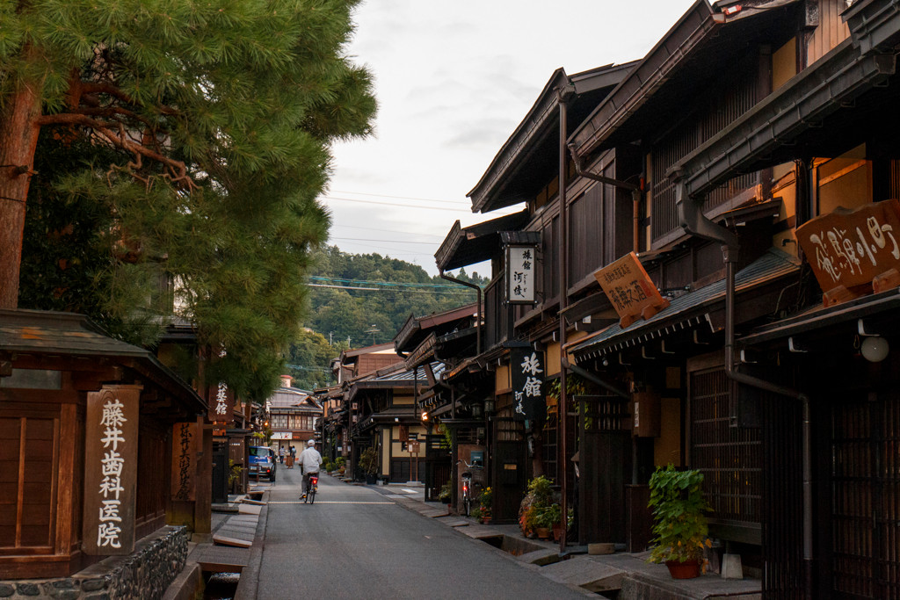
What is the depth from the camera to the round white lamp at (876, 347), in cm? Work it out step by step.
Edges: (860, 349), (889, 349)
True size across the view: about 23.3 cm
Size in pixels = 889 - 860 = 29 px
Focal length: about 960 px
Distance from the camera = focal length * true size / size in pixels = 960 * 23.3 / 29 = 771.3 cm
